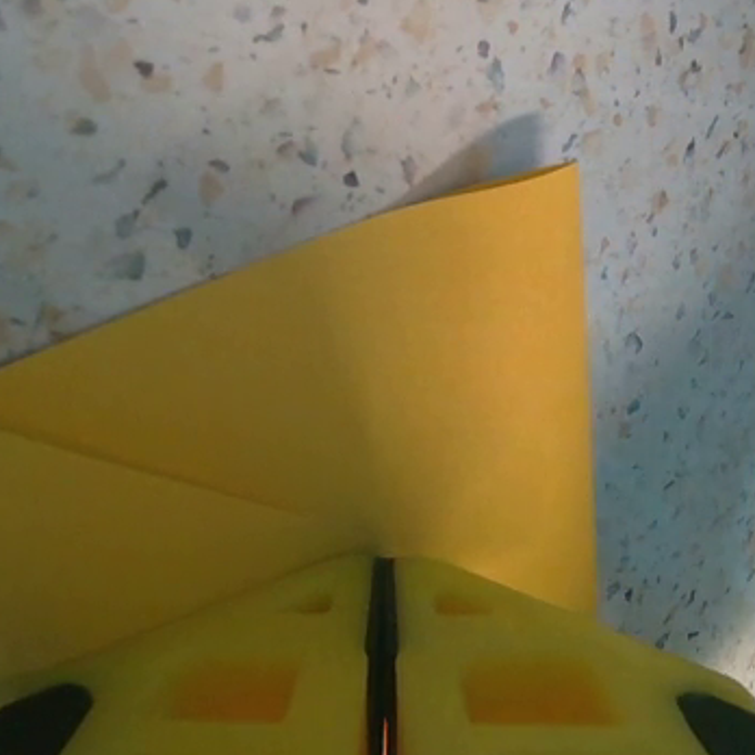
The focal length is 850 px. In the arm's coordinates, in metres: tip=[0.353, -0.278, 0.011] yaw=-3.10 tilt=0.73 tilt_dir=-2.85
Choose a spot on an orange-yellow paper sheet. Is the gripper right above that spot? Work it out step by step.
Orange-yellow paper sheet: at (378, 380)
Spot straight below the gripper: (371, 589)
Gap right in the image ≈ -0.001 m
Gap up in the image ≈ 0.027 m
Image right, in the arm's axes = (cos(yaw), sin(yaw)) = (cos(-3.10), sin(-3.10)) = (-0.999, -0.042)
Image up, in the arm's axes = (-sin(yaw), cos(yaw)) = (0.042, -0.999)
Move = gap right · image right + gap up · image up = -0.001 · (-0.999, -0.042) + 0.027 · (0.042, -0.999) = (0.002, -0.027) m
Target = tip + move = (0.353, -0.278) + (0.002, -0.027) = (0.355, -0.305) m
Distance to move = √(0.002² + (-0.027)²) = 0.027 m
Lined up (within 0.02 m)? 0.027 ≥ 0.02, so no
